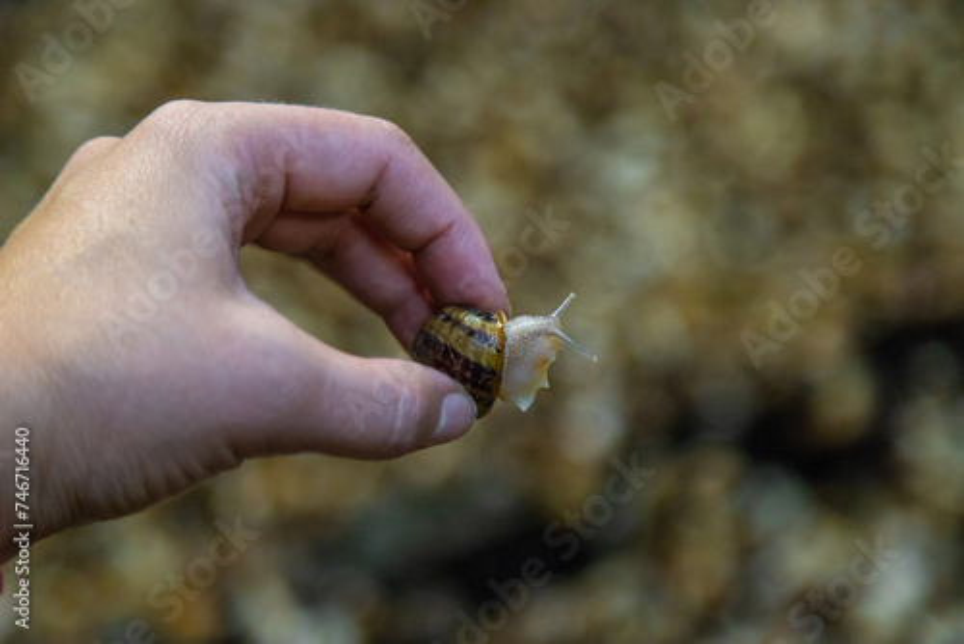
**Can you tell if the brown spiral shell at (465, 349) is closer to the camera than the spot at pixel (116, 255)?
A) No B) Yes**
A) No

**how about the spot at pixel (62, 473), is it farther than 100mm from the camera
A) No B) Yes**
B) Yes

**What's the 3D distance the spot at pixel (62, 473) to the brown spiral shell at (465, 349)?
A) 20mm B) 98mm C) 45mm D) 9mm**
B) 98mm

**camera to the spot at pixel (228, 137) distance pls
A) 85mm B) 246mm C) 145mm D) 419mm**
B) 246mm

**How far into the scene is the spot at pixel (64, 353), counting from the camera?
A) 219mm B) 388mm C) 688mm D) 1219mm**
A) 219mm

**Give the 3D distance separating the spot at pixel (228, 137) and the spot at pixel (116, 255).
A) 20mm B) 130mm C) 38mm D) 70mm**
C) 38mm

